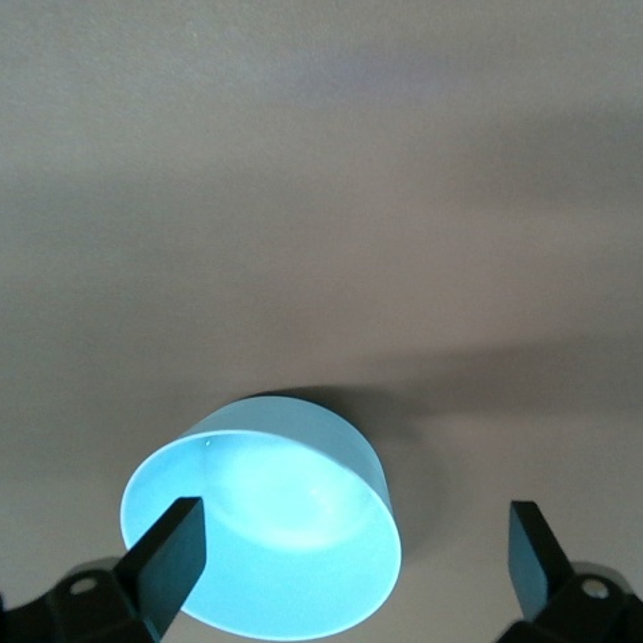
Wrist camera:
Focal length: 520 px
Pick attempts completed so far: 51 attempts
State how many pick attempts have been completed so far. 51 attempts
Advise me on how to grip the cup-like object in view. Place one finger inside the opening and the other outside, then close gently on the rim.
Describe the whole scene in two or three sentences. A light blue, round, open container sits on a plain greyish-beige surface, with its opening facing the camera. Two black gripper fingers reach in from the bottom left and bottom right, and the left one overlaps the container's rim. Soft shadows fall across the otherwise empty surface.
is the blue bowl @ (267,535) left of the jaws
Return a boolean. true
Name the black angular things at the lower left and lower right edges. Gripper fingers
